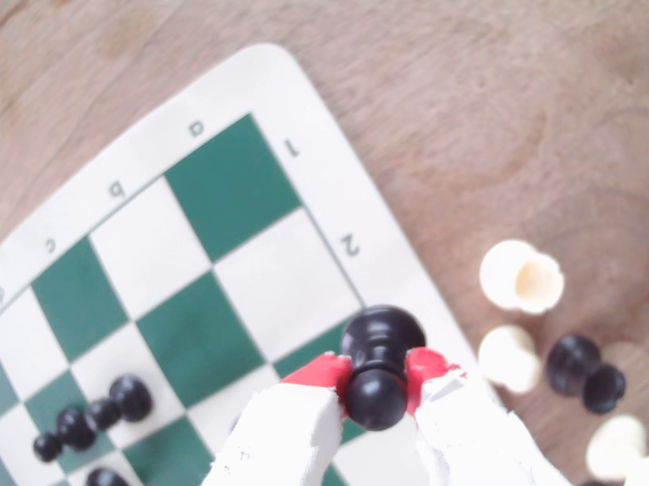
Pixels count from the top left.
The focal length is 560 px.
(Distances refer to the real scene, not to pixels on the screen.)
> Distance between the spot at [543, 349] and the spot at [453, 347] please
Tell me briefly.
Roughly 3 cm in a straight line.
> Distance between the spot at [252, 190] and the spot at [544, 366] please
Tell me briefly.
Roughly 12 cm in a straight line.
> Distance between the spot at [527, 365] and the spot at [518, 156] please
Tell me briefly.
Roughly 7 cm in a straight line.
> distance from camera to the spot at [527, 365]? Tell me briefly.
About 15 cm from the camera.
> Distance of the spot at [518, 156] from the lens? Answer in a sentence.
The spot at [518, 156] sits about 18 cm away.
> Estimate the camera's range to the spot at [489, 54]. Tell me briefly.
Maybe 18 cm.
> What's the camera's distance to the spot at [544, 366]? Tell me briefly.
17 cm, roughly.
